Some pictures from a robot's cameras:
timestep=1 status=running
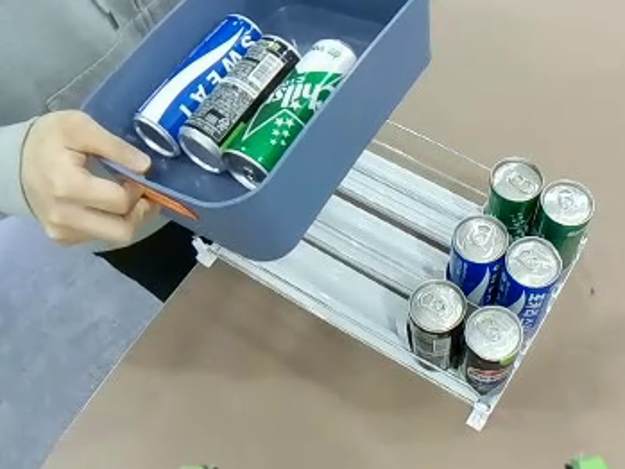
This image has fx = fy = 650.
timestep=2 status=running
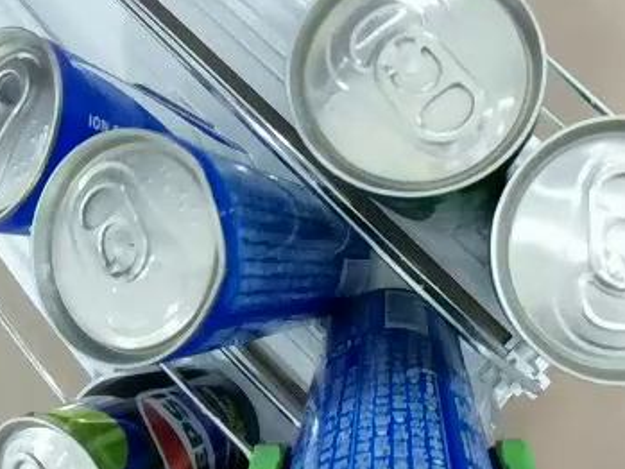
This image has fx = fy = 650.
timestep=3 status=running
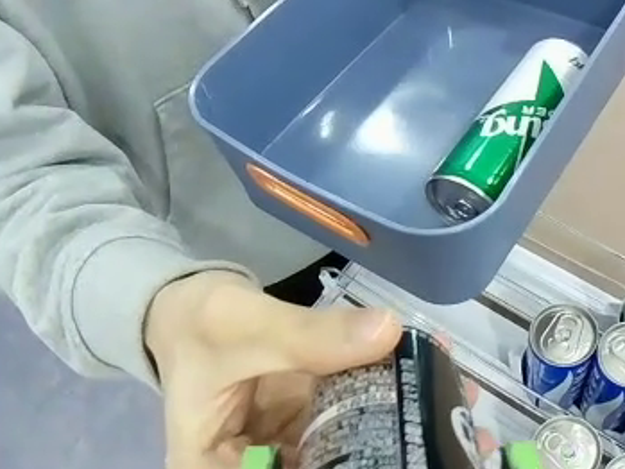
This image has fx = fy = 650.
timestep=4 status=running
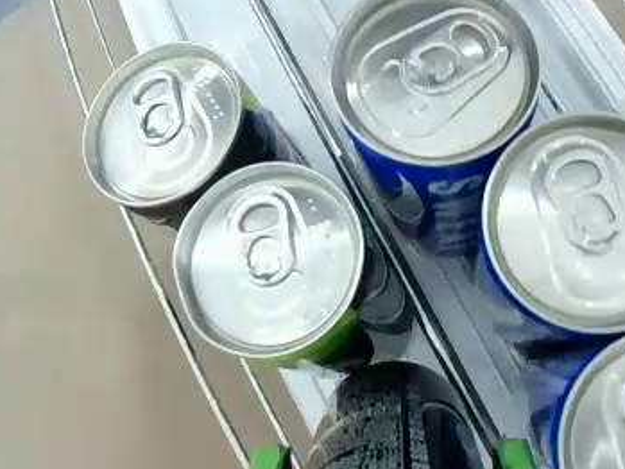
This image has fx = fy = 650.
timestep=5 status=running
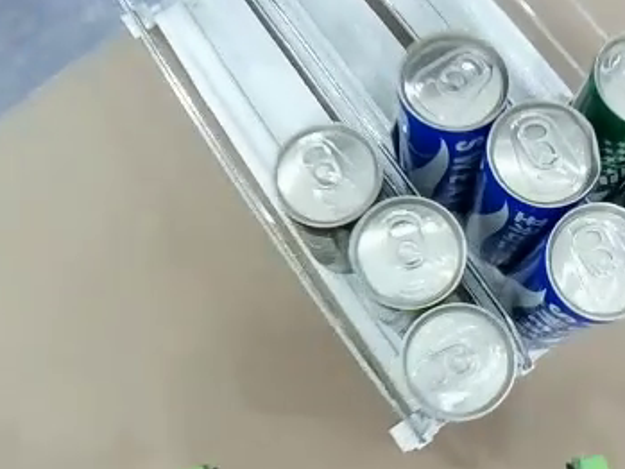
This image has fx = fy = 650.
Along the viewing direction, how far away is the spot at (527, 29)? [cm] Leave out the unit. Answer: 43.1
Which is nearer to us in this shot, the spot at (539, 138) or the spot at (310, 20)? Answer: spot at (539, 138)
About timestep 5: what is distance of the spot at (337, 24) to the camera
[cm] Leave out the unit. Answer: 44.9
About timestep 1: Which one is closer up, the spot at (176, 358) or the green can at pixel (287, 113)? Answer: green can at pixel (287, 113)
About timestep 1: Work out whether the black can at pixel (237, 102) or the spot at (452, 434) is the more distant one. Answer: spot at (452, 434)
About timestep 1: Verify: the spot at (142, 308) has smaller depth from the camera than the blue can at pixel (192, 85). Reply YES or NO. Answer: NO.
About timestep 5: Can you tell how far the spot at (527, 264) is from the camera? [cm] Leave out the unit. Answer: 32.6
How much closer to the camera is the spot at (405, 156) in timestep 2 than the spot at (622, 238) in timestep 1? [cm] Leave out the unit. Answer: 57.3
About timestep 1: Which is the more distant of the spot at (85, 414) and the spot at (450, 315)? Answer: spot at (85, 414)
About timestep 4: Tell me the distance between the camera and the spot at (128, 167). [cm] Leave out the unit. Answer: 18.5
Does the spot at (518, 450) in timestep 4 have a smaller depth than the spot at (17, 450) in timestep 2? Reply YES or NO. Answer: YES.
